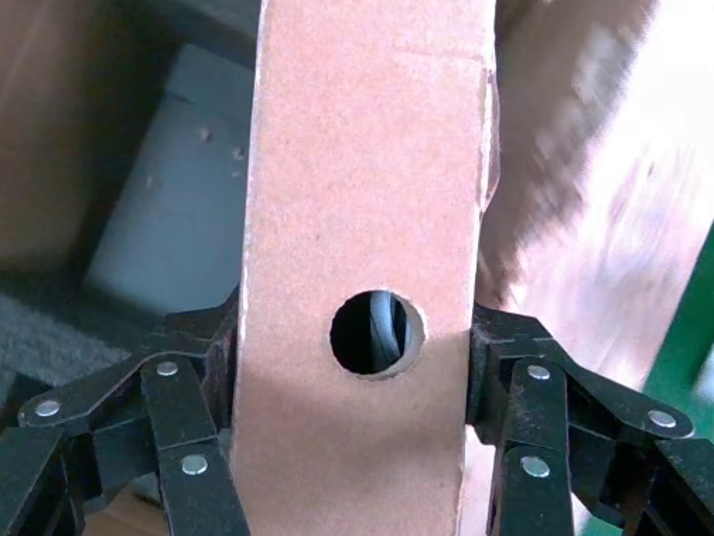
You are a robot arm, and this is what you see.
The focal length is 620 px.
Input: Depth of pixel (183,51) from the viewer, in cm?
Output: 47.3cm
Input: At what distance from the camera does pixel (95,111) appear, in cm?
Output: 44.0cm
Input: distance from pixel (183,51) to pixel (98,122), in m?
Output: 0.086m
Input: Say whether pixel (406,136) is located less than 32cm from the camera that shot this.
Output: yep
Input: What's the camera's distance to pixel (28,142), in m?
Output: 0.389m
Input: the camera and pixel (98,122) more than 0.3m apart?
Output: yep
